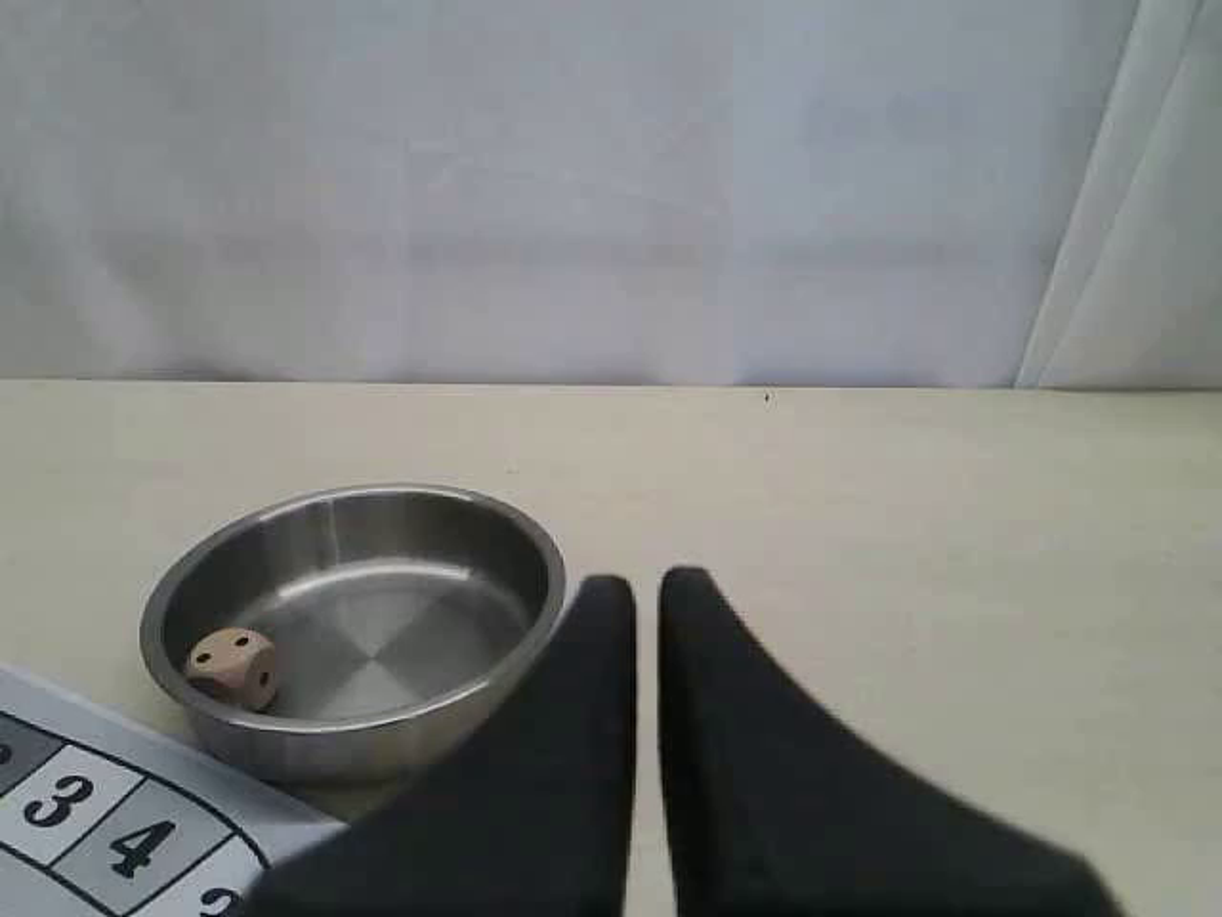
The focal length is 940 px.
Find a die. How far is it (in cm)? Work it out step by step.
Position in the image: (231, 665)
Edge pixels: (193, 651), (273, 678)
Apparent size = √((273 - 193)² + (678 - 651)²) = 84 px
Real size ≈ 3.5 cm
Depth = focal length · real size / apparent size = 940 · 3.5 / 84 = 39.2 cm
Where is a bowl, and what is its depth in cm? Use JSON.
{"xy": [346, 747], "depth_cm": 35.7}
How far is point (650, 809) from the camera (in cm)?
37.1
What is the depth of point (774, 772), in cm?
7.0
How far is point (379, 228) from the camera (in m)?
0.652
